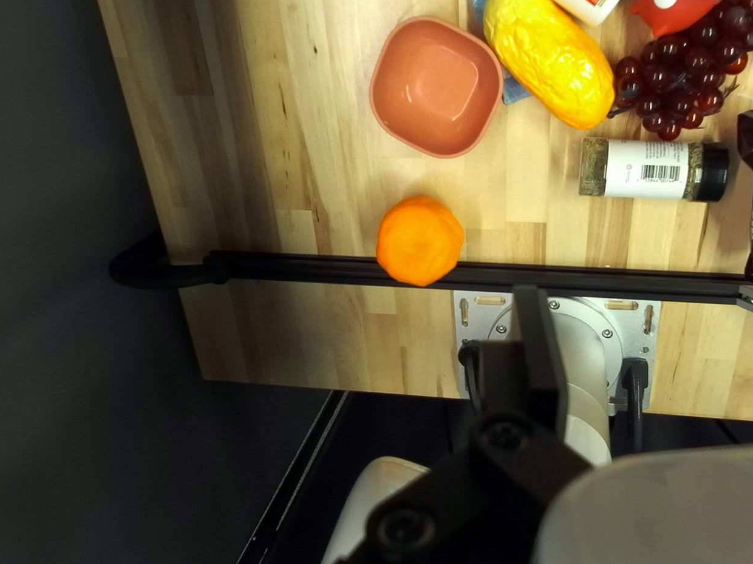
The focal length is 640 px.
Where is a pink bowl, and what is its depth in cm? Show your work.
Location: (437, 85)
Endpoints: (378, 59), (492, 115)
Size in pixels = sqrt((492 - 378)^2 + (115 - 59)^2) = 127 px
Physical size ≈ 9.6 cm
Distance from the camera = focal length * physical size / size in pixels = 640 * 9.6 / 127 = 48.4 cm
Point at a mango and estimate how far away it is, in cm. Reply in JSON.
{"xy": [546, 51], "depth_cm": 43.8}
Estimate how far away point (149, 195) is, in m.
0.641
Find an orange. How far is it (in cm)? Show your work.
Location: (421, 230)
Endpoints: (387, 271), (450, 211)
Size in pixels = sqrt((450 - 387)^2 + (271 - 211)^2) = 87 px
Physical size ≈ 7.1 cm
Distance from the camera = focal length * physical size / size in pixels = 640 * 7.1 / 87 = 52.2 cm
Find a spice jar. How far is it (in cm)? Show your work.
Location: (631, 169)
Endpoints: (580, 166), (727, 173)
Size in pixels = sqrt((727 - 580)^2 + (173 - 166)^2) = 147 px
Physical size ≈ 10.6 cm
Distance from the camera = focal length * physical size / size in pixels = 640 * 10.6 / 147 = 46.1 cm
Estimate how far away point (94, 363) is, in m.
0.585
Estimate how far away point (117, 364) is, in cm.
61.3
